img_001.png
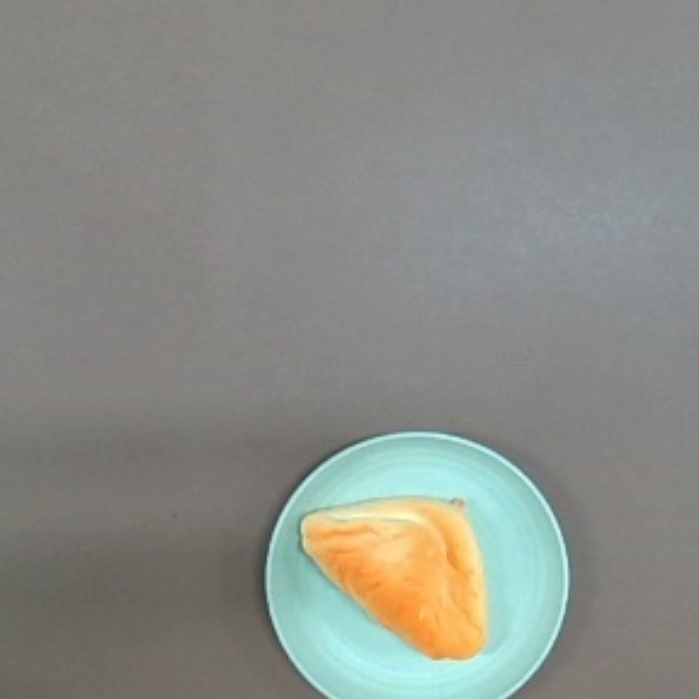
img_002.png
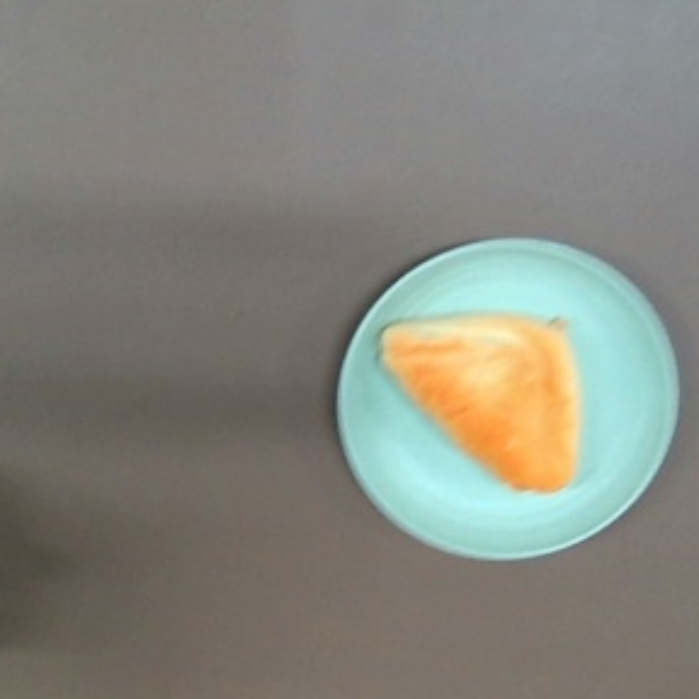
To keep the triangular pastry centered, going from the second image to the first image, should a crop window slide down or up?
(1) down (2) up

(1) down

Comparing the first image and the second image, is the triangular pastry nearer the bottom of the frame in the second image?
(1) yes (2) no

(2) no

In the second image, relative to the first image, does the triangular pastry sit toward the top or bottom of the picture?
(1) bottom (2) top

(2) top

